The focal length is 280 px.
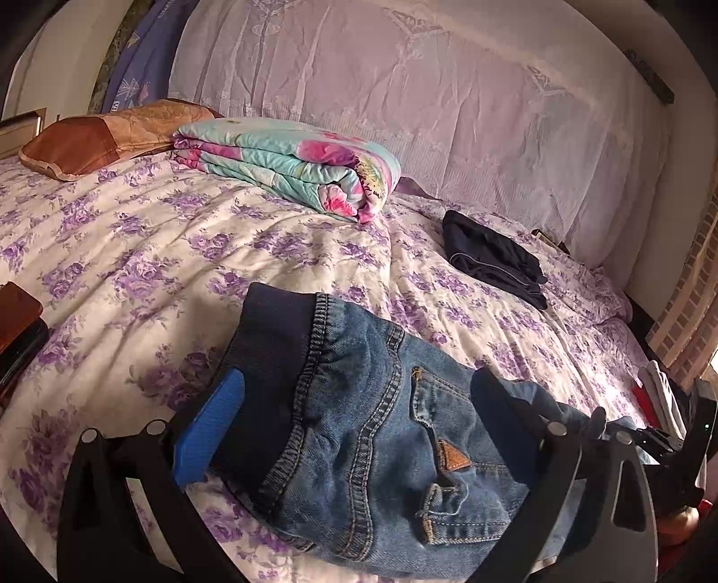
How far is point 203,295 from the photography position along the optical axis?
7.22 inches

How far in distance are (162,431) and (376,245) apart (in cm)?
34.6

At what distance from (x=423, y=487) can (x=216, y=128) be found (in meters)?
0.591

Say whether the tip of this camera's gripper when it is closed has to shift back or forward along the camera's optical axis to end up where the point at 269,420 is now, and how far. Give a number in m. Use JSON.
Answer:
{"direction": "back", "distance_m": 0.025}

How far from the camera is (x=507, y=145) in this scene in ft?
2.126

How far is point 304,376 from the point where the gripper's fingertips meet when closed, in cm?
2.5

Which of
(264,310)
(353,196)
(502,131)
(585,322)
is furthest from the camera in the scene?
(502,131)

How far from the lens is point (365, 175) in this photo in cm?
40.2

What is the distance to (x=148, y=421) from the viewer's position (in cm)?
9.5

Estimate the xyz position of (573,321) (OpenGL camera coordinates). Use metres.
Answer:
(0.563, -0.070, -0.552)

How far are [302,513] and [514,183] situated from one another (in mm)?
887

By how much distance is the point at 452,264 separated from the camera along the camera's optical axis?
501mm

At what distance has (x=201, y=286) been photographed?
19.0 centimetres

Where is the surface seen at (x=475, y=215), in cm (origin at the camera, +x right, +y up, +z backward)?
(33.6, 22.3, -70.6)

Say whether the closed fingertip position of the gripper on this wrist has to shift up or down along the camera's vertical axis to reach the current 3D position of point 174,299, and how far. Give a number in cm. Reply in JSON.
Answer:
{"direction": "up", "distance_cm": 3.1}

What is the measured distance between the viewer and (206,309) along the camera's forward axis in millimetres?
174

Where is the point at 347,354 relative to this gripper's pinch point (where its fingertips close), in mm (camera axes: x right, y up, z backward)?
(-4, 5, -6)

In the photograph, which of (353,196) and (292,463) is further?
(353,196)

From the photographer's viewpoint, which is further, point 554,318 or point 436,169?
point 436,169

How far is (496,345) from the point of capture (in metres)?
0.306

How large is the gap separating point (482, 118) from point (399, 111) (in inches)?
9.85

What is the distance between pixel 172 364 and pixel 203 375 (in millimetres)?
20

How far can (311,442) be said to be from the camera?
10.3 cm

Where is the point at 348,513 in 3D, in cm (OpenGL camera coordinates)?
(-0.3, -8.1, -7.8)

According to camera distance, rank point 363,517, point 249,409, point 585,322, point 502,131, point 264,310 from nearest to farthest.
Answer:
point 363,517 < point 249,409 < point 264,310 < point 585,322 < point 502,131

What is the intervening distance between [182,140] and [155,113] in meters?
0.177
